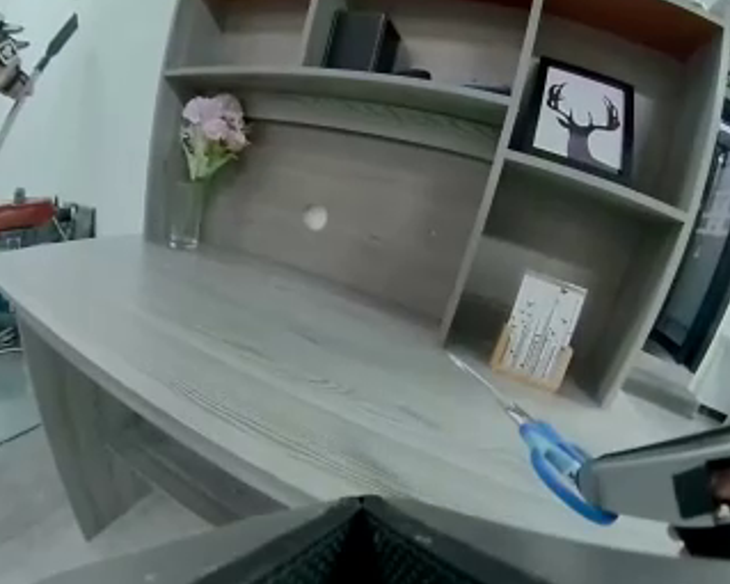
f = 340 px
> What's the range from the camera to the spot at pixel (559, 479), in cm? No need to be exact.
16 centimeters
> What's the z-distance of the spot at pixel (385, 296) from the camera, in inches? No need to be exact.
25 inches
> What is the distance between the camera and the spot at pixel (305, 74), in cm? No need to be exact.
46 centimeters
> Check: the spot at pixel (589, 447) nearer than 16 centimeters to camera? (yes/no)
No
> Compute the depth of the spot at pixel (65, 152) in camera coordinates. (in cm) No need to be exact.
101 centimeters
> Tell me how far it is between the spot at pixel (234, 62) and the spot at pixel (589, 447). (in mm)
878 millimeters
